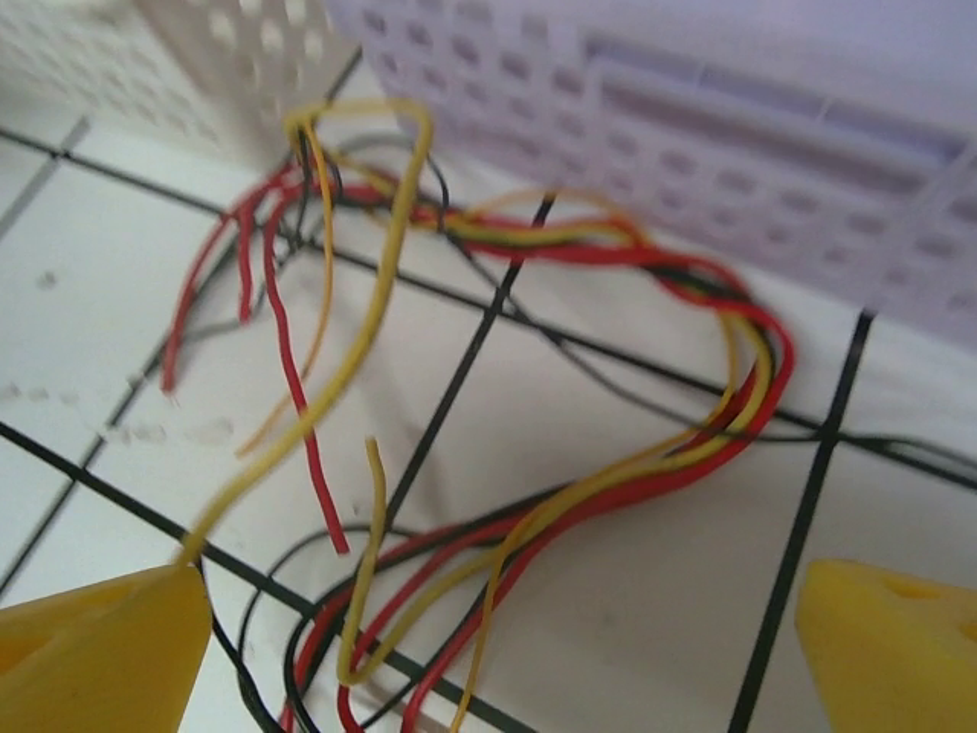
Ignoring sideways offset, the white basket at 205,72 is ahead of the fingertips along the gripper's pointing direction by thirteen centimetres.
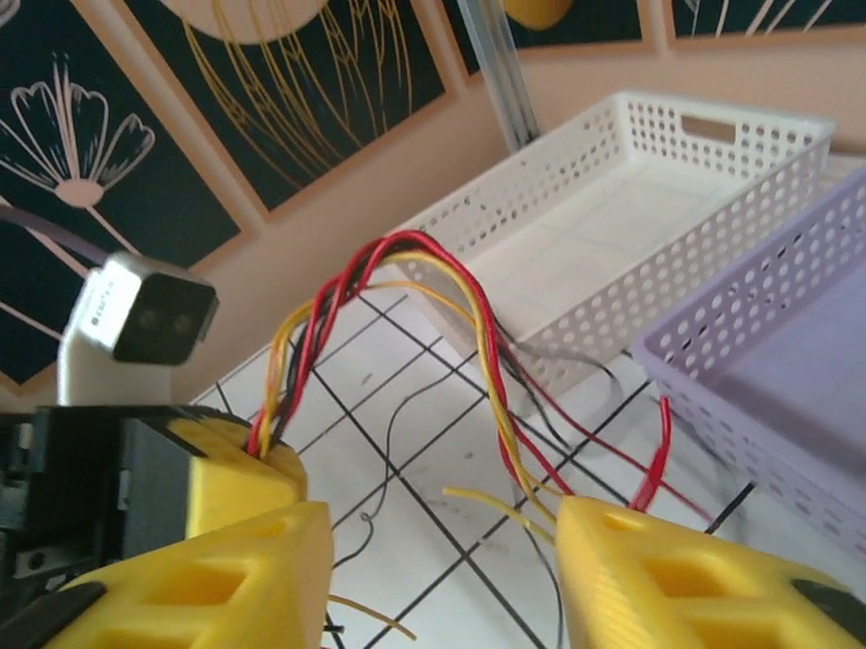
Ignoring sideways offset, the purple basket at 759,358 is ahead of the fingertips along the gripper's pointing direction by twenty-six centimetres.
